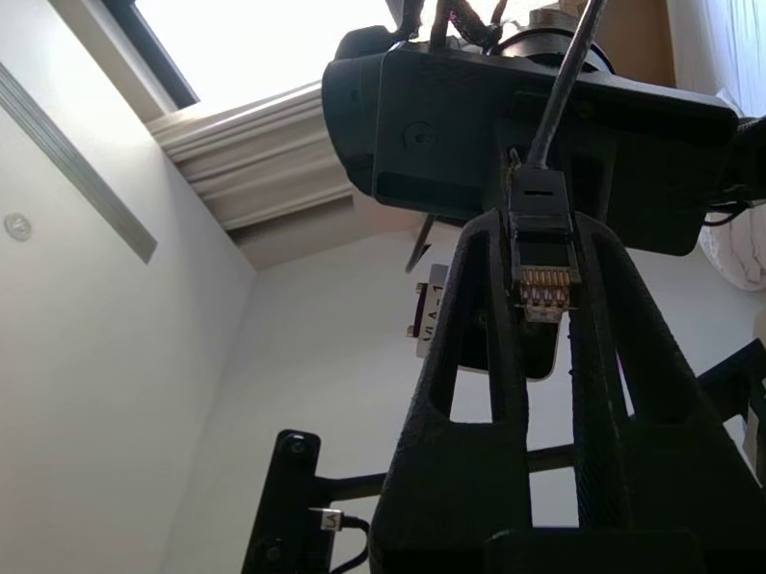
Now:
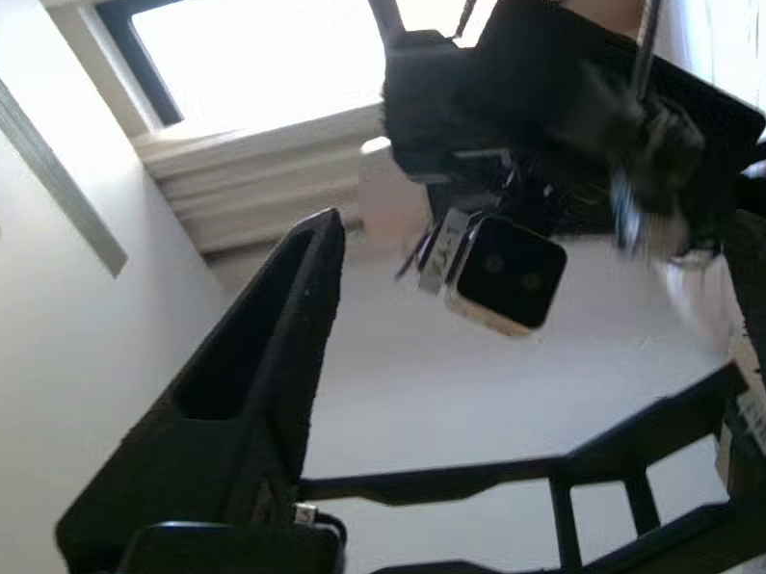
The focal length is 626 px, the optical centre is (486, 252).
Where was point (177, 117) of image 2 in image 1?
[191, 98]
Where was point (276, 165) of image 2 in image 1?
[291, 138]
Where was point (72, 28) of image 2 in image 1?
[76, 16]
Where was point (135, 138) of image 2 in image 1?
[150, 122]
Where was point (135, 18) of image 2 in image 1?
[137, 1]
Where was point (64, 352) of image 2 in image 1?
[105, 340]
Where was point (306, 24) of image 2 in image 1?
out of view
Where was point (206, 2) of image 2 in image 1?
out of view
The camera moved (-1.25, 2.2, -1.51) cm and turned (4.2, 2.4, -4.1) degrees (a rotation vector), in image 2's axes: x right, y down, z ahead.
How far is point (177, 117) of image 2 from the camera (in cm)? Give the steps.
Same point in image 1: (191, 98)
Lens distortion: small
Corrected for the turn = (191, 98) rotated by (-4.2, -2.4, 4.1) degrees = (174, 122)
Parallax in y = 122 - 117 = 5 px, too small to triangulate
Depth ≈ 272.1 cm
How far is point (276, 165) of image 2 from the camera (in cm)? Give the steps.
Same point in image 1: (291, 138)
Lens distortion: small
Corrected for the turn = (291, 138) rotated by (-4.2, -2.4, 4.1) degrees = (271, 169)
Parallax in x = 271 - 276 = -5 px, too small to triangulate
Depth ≈ 266.9 cm
